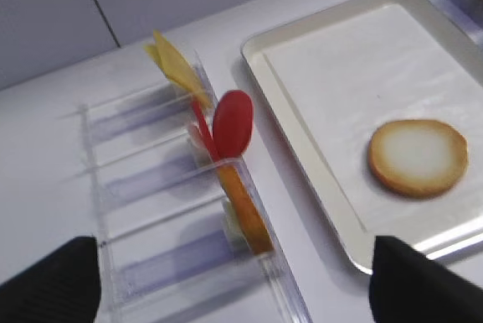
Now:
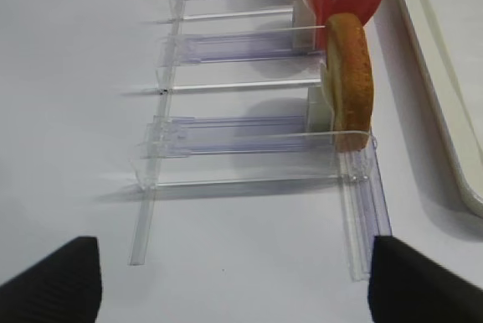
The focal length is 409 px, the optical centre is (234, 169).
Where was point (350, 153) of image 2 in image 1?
[266, 253]
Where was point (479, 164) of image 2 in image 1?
[359, 229]
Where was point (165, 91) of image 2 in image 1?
[104, 243]
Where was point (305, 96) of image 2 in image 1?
[220, 210]
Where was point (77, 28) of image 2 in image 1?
[6, 203]
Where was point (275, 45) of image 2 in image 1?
[182, 169]
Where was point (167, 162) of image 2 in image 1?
[127, 309]
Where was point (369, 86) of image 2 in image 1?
[259, 222]
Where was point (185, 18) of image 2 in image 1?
[99, 164]
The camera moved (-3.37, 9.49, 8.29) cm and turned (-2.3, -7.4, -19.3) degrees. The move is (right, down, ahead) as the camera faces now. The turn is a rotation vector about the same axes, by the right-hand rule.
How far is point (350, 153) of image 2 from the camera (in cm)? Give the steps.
In image 1: (266, 253)
Lens distortion: small
Without the rotation = (266, 253) rotated by (2.3, 7.4, 19.3) degrees = (291, 252)
Disparity in y = 252 - 153 = 99 px
Pixels from centre = 252 - 169 = 83 px
Depth = (focal length × move down - pixels from centre × move ahead) / disparity = (409 × 9.49 - 83 × 8.29) / 99 = (3881.41 - 688.07) / 99 = 3193.34 / 99 = 32.3 cm
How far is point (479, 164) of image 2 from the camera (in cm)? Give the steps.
In image 1: (359, 229)
Lens distortion: small
Without the rotation = (359, 229) rotated by (2.3, 7.4, 19.3) degrees = (392, 263)
Disparity in y = 263 - 164 = 99 px
Pixels from centre = 263 - 169 = 94 px
Depth = (focal length × move down - pixels from centre × move ahead) / disparity = (409 × 9.49 - 94 × 8.29) / 99 = (3881.41 - 779.26) / 99 = 3102.15 / 99 = 31.3 cm
